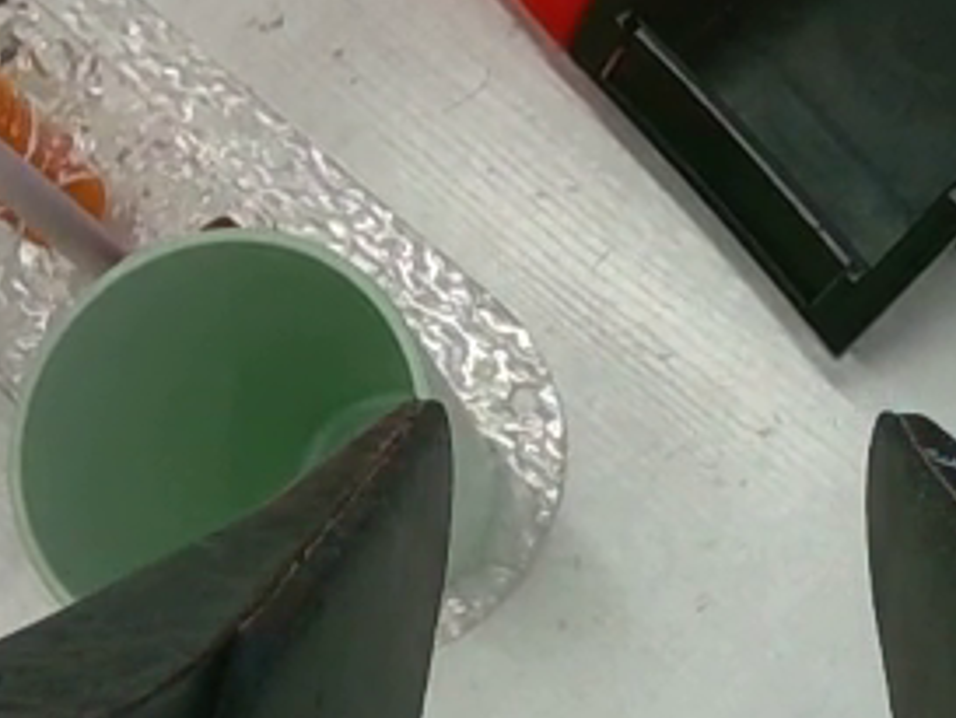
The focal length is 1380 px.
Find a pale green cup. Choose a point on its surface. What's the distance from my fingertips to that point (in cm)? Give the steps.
Where the fingertips would meet: at (651, 446), depth: about 14.9 cm
Pale green cup: at (222, 362), depth: about 32.3 cm
Forward = object depth - fingertip depth = 32.3 - 14.9 = 17.4 cm
Right of the fingertips: about -10.4 cm
Down from the fingertips: about 0.2 cm
Distance = sqrt(forward^2 + right^2 + down^2) = sqrt(17.4^2 + (-10.4)^2 + 0.2^2) = 20.3 cm
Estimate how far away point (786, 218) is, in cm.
37.3
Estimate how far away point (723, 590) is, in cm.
38.9
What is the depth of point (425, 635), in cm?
13.6
